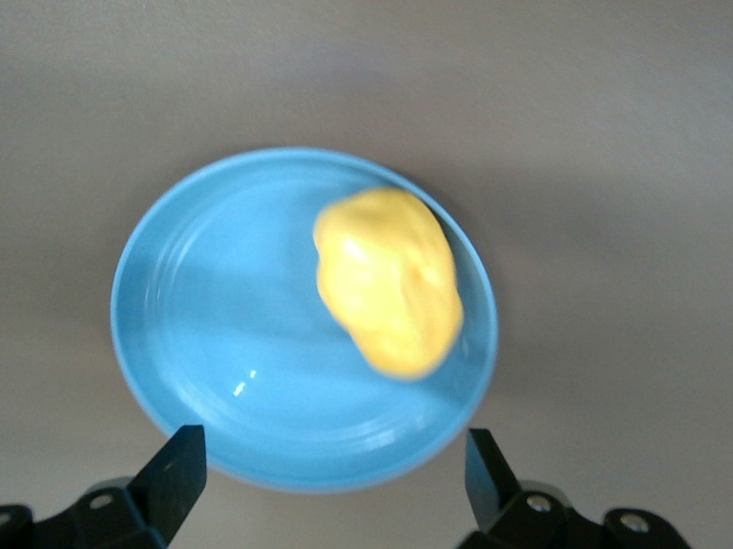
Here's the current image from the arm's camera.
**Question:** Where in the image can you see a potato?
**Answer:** (386, 280)

